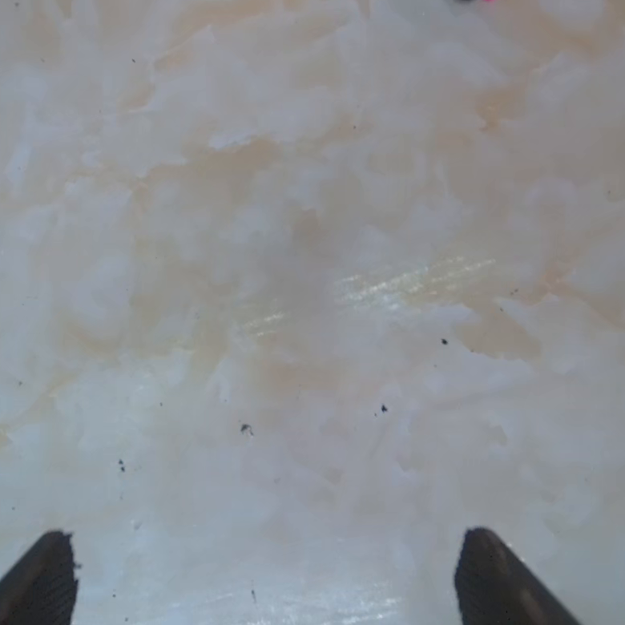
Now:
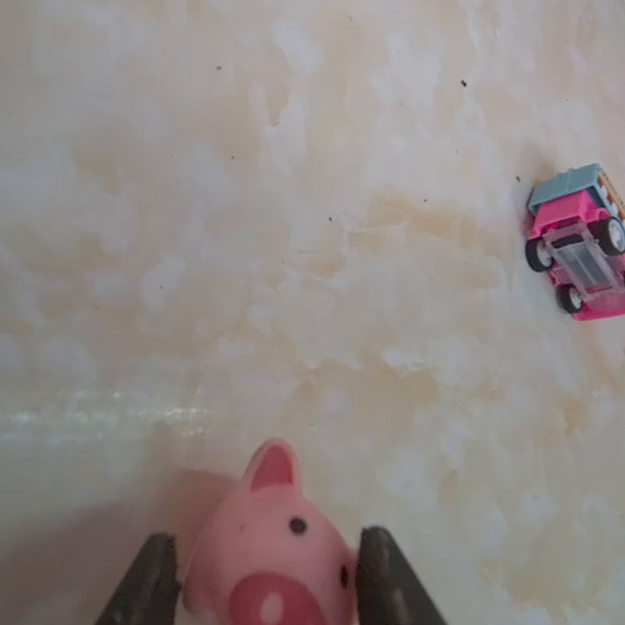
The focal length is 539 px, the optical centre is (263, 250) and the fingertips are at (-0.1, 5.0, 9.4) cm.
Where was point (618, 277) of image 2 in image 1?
out of view
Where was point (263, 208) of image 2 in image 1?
[74, 82]
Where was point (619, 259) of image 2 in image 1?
out of view
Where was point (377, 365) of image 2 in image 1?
[203, 153]
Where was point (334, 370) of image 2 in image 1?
[162, 172]
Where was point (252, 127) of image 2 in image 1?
[51, 28]
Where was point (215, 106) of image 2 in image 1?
[21, 32]
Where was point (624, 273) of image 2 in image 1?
out of view
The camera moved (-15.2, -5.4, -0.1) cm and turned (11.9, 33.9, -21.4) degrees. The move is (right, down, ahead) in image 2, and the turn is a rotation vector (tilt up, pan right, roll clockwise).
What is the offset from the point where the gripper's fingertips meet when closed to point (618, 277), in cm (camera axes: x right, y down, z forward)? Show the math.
Same point in image 1: out of view, so can't triangulate
Estimated depth ≈ 19.6 cm
Right of the camera = (x - centre x) × depth / focal length = (618 - 263) × 19.6 / 539 = 12.9 cm
Down from the camera = (y - centre y) × depth / focal length = (277 - 250) × 19.6 / 539 = 1.0 cm
From the fingertips = (right, down, depth) - fingertips = (12.9, 1.0, 19.6) - (-0.1, 5.0, 9.4) = (13.0, -4.0, 10.2) cm
Is that point where the fingertips would close? no
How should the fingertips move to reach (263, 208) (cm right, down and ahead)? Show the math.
Same point in image 1: (74, 82)
Lens distortion: small
Without the rotation = (74, 82) rotated by (-11.9, -33.9, 21.4) degrees = (-299, -2)
Shift in x = -299 - 263 = -562 px
Pixels from centre = -299 - 263 = -562 px
Depth = (focal length × move right - pixels from centre × move ahead) / shift = (539 × (-15.2) - (-562) × (-0.1)) / (-562) = (-8192.8 - 56.2) / (-562) = -8249 / (-562) = 14.7 cm
Right of the camera = (x - centre x) × depth / focal length = (263 - 263) × 14.7 / 539 = 0.0 cm
Down from the camera = (y - centre y) × depth / focal length = (208 - 250) × 14.7 / 539 = -1.1 cm
From the fingertips = (right, down, depth) - fingertips = (0.0, -1.1, 14.7) - (-0.1, 5.0, 9.4) = (0.1, -6.1, 5.3) cm
Is that point where the fingertips would close? no
